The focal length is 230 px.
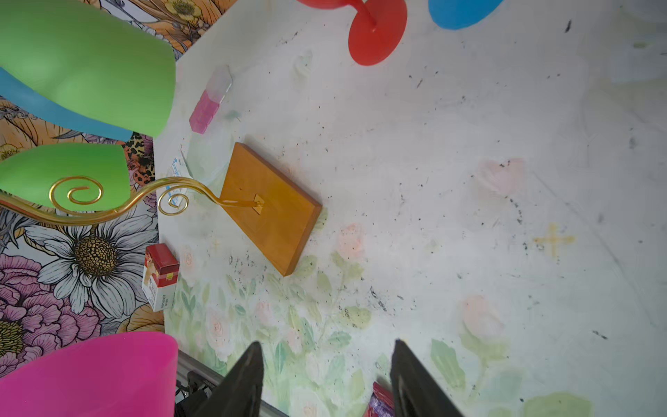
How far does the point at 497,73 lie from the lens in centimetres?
21.5

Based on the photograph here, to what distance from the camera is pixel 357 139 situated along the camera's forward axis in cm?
30.1

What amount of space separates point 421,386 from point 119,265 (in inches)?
32.64

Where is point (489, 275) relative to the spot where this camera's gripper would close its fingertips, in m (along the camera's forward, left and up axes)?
(0.129, -0.156, 0.000)

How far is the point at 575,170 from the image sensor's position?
18.8cm

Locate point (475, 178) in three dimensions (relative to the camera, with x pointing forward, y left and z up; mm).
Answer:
(228, -145, 36)

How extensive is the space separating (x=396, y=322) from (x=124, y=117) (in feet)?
1.090

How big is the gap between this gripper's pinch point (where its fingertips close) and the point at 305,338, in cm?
30.1

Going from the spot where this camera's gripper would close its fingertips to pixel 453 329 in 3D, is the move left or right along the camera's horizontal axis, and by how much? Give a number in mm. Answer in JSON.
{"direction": "right", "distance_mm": 131}

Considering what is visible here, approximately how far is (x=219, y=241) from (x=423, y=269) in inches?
16.46

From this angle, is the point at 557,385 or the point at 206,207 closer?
the point at 557,385

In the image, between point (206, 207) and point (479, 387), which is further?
point (206, 207)

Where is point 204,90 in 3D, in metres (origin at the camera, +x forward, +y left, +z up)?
(0.483, 0.254, 0.245)

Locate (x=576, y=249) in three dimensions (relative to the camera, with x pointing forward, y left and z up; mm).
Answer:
(190, -203, -23)

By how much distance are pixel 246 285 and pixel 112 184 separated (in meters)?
0.253

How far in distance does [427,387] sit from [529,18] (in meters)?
0.284

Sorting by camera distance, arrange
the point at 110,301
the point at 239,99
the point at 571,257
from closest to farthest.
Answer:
the point at 571,257
the point at 239,99
the point at 110,301

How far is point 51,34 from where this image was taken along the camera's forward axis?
0.152 metres

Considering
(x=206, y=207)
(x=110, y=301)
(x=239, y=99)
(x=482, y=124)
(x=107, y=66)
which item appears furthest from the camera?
(x=110, y=301)

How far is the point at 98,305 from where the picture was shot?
0.603 meters

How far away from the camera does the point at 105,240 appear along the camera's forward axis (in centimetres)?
62.1

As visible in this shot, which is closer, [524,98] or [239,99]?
[524,98]

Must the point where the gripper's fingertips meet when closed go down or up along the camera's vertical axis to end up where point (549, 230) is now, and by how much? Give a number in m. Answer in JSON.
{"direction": "up", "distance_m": 0.041}

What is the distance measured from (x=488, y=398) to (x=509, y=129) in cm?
24.0

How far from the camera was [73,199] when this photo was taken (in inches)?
8.68

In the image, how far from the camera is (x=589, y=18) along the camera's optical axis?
181 mm

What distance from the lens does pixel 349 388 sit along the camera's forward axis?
32.2cm
